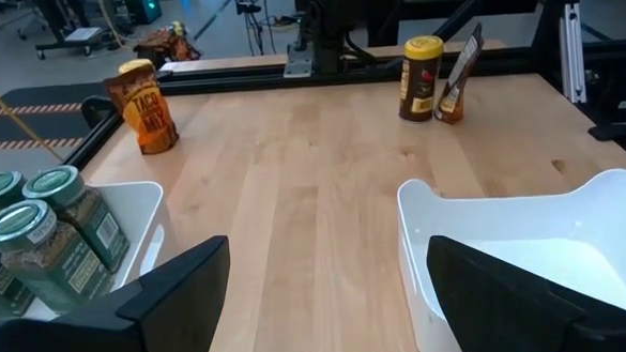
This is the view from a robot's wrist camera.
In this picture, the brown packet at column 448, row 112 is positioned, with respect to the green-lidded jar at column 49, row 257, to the right.
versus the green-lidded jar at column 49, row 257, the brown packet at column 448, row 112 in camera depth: farther
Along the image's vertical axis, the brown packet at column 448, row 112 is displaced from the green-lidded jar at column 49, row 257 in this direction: up.
